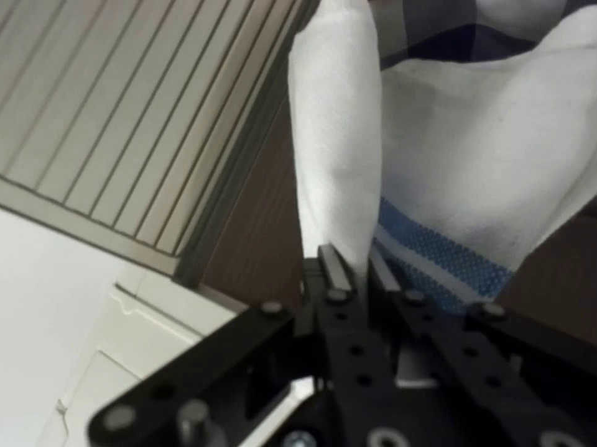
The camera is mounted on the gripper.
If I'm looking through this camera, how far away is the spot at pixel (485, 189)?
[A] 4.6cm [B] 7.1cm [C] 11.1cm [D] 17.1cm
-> [D] 17.1cm
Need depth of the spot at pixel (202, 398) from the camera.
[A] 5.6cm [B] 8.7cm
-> [B] 8.7cm
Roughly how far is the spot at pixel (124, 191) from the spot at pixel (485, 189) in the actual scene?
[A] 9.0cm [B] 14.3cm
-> [B] 14.3cm
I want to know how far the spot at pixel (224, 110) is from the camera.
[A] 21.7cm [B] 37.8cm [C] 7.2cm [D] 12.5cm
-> [A] 21.7cm
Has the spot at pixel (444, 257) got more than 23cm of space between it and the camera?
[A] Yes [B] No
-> [B] No
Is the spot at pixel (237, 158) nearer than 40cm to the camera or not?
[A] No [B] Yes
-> [B] Yes
